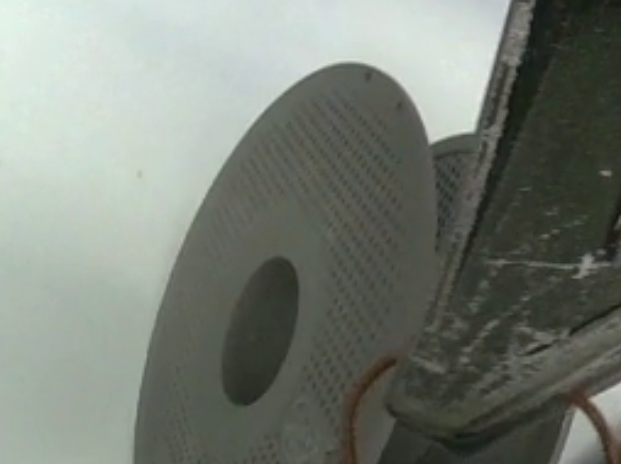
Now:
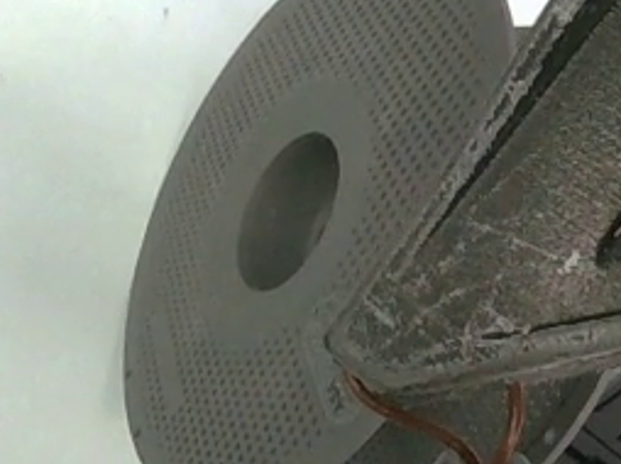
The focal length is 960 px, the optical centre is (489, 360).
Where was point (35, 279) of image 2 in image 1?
[45, 429]
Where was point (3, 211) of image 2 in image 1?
[10, 371]
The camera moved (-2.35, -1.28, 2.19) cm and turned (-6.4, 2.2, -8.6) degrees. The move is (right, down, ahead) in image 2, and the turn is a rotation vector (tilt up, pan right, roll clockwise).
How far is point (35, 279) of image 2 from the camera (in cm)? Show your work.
Same point in image 1: (45, 429)
Lens distortion: small
Corrected for the turn = (45, 429) rotated by (6.4, -2.2, 8.6) degrees = (1, 251)
Disparity in x = 1 − 35 = -34 px
Pixels from centre = 1 − 489 = -488 px
Depth = (focal length × move right − pixels from centre × move ahead) ÷ disparity = (960 × (-2.35) − (-488) × 2.19) ÷ (-34) = (-2256 − (-1068.72)) ÷ (-34) = -1187.28 ÷ (-34) = 34.9 cm
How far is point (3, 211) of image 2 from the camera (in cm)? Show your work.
Same point in image 1: (10, 371)
Lens distortion: small
Corrected for the turn = (10, 371) rotated by (6.4, -2.2, 8.6) degrees = (-30, 186)
Disparity in x = -30 − 3 = -33 px
Pixels from centre = -30 − 489 = -519 px
Depth = (focal length × move right − pixels from centre × move ahead) ÷ disparity = (960 × (-2.35) − (-519) × 2.19) ÷ (-33) = (-2256 − (-1136.61)) ÷ (-33) = -1119.39 ÷ (-33) = 33.9 cm
